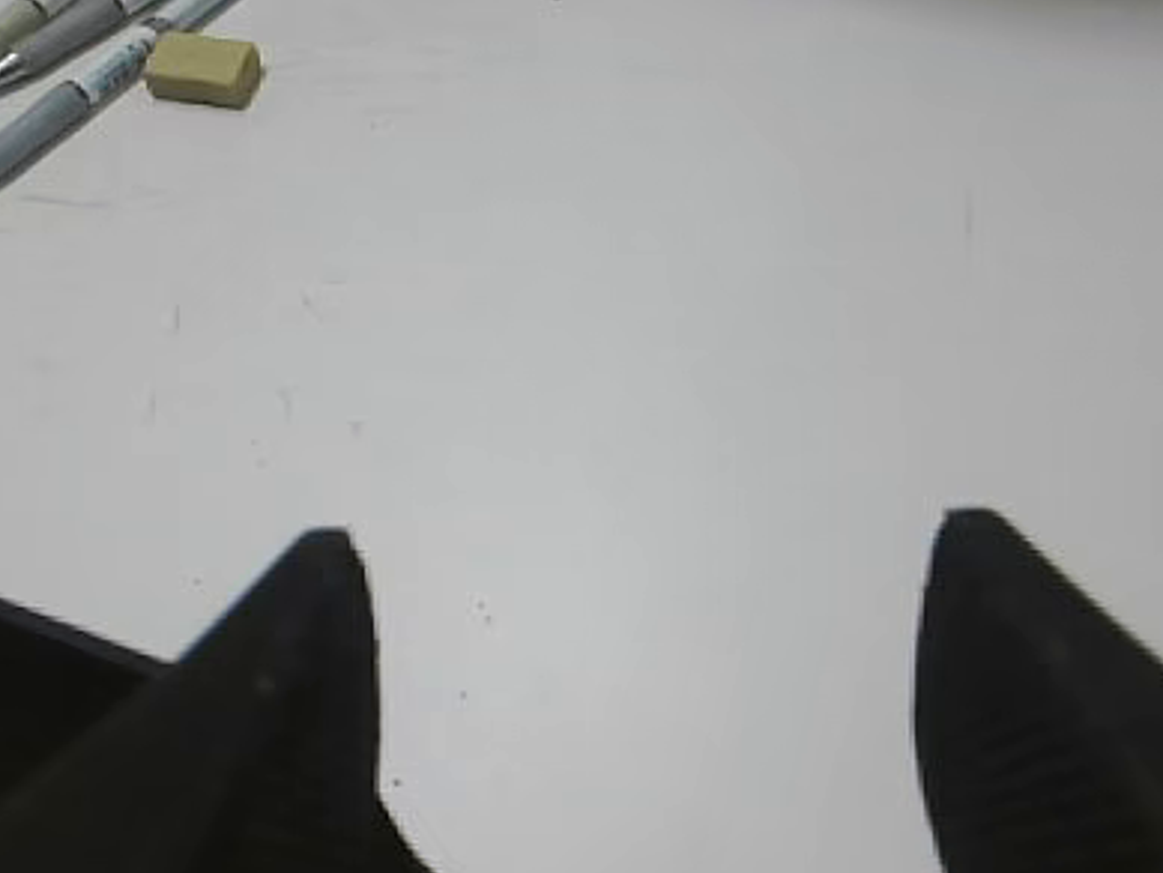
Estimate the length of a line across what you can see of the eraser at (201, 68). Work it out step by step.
Real size: about 3.6 cm
Edges: (151, 63), (261, 76)
Apparent size = sqrt((261 - 151)^2 + (76 - 63)^2) = 111 px
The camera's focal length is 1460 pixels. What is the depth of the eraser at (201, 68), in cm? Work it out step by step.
Depth = focal length * real size / apparent size = 1460 * 3.6 / 111 = 47.4 cm
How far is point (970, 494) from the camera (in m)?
0.390
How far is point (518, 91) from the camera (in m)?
0.491
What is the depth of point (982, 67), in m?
0.488
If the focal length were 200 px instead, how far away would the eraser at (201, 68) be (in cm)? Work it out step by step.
Depth = focal length * real size / apparent size = 200 * 3.6 / 111 = 6.5 cm
